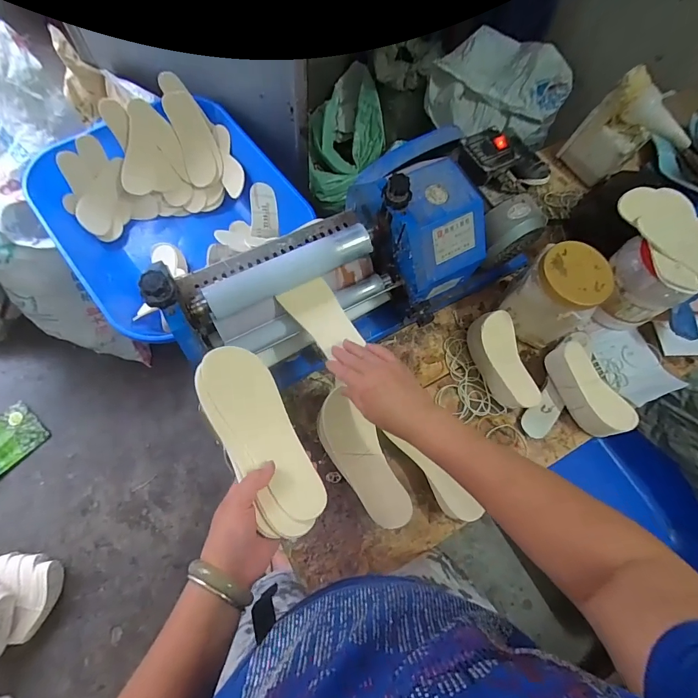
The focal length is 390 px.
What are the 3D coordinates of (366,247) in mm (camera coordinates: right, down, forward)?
(27, -160, 612)

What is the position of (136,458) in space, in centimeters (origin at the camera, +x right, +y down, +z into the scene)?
(-72.7, 37.4, 132.4)

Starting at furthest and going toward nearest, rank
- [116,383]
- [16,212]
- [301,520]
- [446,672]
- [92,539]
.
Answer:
1. [116,383]
2. [92,539]
3. [16,212]
4. [301,520]
5. [446,672]

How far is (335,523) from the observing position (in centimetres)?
63.8

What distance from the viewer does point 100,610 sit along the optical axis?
3.794 feet

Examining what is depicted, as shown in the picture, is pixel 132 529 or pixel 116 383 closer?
pixel 132 529

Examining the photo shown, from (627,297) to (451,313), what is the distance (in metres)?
0.315

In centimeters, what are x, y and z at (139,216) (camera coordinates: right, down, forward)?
(-58.1, -36.7, 107.7)

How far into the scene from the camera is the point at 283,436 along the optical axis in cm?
46.8

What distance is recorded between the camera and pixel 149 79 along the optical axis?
3.785 feet

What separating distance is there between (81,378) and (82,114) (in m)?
0.866

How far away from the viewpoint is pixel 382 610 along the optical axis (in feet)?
1.006

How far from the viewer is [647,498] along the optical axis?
1340 mm

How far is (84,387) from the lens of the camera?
55.38 inches

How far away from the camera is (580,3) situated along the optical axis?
119.8cm

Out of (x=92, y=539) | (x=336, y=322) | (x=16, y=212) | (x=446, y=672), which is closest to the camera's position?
(x=446, y=672)

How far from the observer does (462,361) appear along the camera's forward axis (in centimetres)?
75.0

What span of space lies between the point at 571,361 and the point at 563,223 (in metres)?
0.381

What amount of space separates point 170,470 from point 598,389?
1263 millimetres

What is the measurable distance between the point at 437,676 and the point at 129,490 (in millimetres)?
1353

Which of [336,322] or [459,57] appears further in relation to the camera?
[459,57]

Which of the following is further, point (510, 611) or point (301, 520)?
point (510, 611)

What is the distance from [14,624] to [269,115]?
1546 mm
